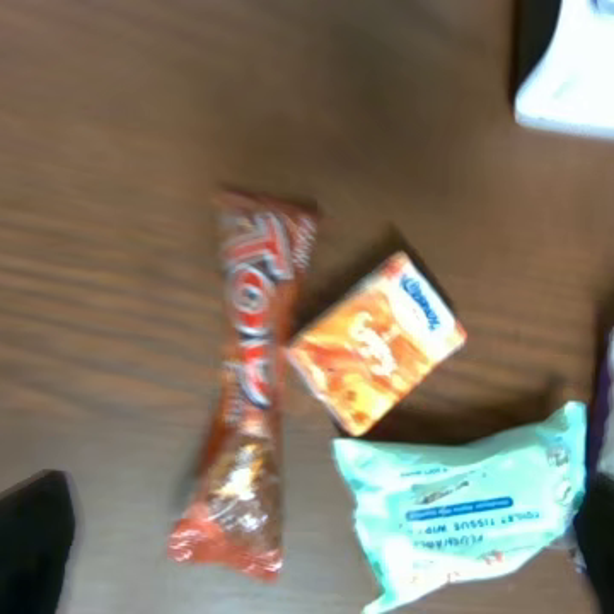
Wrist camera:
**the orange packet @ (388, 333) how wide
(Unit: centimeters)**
I'd put it at 5.2 cm.

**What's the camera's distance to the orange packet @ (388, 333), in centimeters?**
25.6 cm from the camera.

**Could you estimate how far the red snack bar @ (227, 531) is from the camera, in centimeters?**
The red snack bar @ (227, 531) sits about 24.6 cm away.

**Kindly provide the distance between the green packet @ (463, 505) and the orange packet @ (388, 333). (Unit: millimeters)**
The distance is about 83 mm.

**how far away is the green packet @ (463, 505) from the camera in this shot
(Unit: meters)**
It's 0.246 m away.

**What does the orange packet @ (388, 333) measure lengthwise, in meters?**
Maybe 0.074 m.

